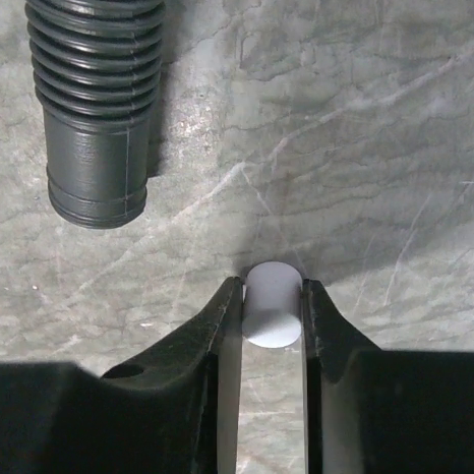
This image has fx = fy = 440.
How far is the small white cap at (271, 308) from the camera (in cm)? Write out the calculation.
Actual size: about 2.7 cm
Edges: (271, 347), (272, 262)
Size in the image = sqrt((272 - 271)^2 + (347 - 262)^2) = 85 px
Depth = focal length * actual size / size in the image = 440 * 2.7 / 85 = 14.0 cm
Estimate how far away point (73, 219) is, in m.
0.110
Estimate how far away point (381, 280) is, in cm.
15.4
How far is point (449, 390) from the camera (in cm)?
3.2
